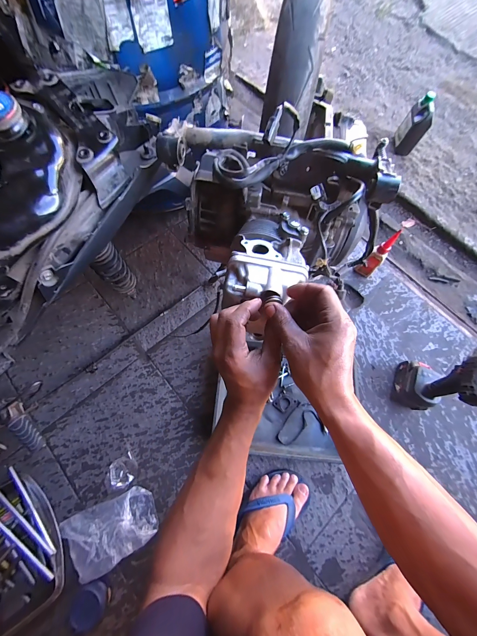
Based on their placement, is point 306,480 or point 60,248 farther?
point 306,480

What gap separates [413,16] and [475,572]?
2393 mm

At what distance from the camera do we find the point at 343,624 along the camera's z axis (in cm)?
18.4

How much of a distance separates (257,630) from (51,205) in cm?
50.0

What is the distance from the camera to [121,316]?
0.71m

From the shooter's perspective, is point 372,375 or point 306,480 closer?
point 306,480

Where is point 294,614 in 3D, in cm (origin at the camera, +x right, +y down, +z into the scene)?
(4.4, 22.9, 19.2)

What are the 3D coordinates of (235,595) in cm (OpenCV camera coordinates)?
(-0.3, 27.6, 24.6)

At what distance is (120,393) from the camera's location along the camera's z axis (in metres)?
0.64

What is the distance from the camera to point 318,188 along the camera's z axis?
1.144ft

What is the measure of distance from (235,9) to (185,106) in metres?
1.13

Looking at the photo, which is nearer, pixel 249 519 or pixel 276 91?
pixel 276 91

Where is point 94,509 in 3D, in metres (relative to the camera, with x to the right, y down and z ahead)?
(-0.317, 0.421, 0.545)

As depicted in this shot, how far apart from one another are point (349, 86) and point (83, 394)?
169.9 cm

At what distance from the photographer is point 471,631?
21.8 cm

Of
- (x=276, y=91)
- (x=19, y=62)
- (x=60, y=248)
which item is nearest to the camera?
(x=60, y=248)

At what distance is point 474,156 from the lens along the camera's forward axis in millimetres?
1098

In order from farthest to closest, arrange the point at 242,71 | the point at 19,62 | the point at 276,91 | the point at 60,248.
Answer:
the point at 242,71, the point at 19,62, the point at 276,91, the point at 60,248

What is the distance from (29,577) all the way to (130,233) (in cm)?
85.1

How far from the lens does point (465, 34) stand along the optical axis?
4.422ft

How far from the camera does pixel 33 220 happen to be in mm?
325

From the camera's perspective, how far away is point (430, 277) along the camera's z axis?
86.2cm

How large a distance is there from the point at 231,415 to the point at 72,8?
71.1cm
